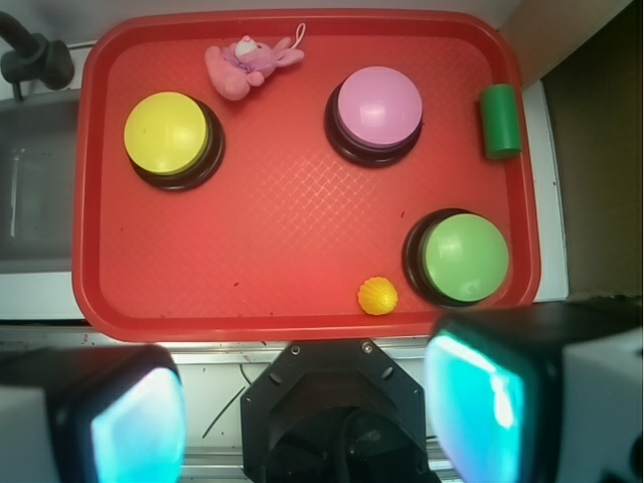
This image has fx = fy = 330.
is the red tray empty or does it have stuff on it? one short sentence The red tray has several items on it.
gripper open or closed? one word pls open
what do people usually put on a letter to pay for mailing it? a postage stamp
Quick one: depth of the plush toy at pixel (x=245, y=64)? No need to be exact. 28cm.
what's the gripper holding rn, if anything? nothing
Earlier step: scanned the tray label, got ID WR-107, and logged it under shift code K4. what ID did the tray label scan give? WR-107
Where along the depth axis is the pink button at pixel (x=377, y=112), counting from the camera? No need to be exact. 28cm.
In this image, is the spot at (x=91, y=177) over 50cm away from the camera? No.
